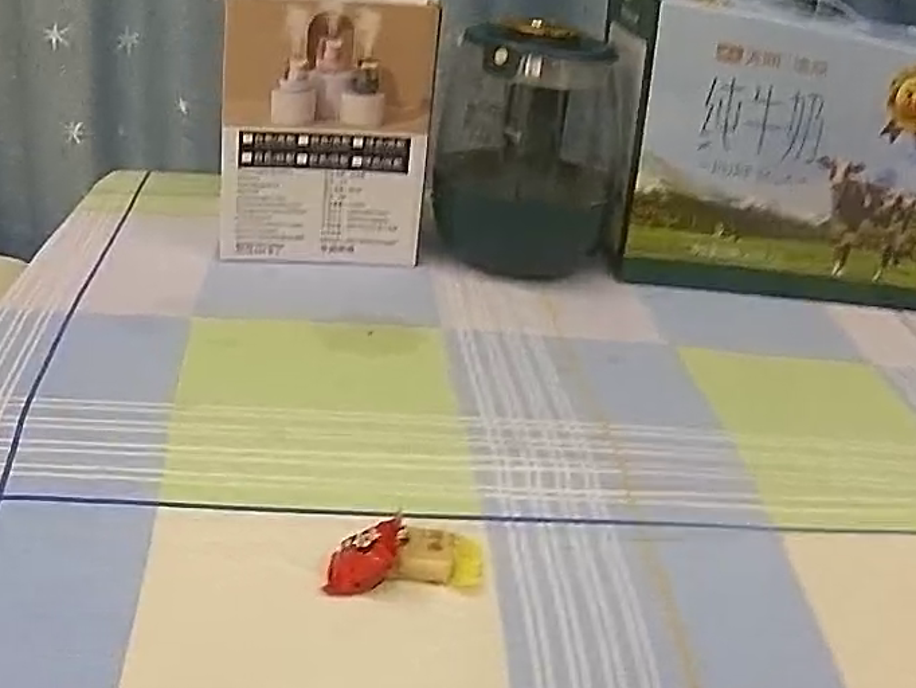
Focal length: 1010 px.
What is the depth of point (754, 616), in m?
0.407
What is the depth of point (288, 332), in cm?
58.0
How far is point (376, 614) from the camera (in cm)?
40.3
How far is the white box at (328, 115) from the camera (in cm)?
63.6
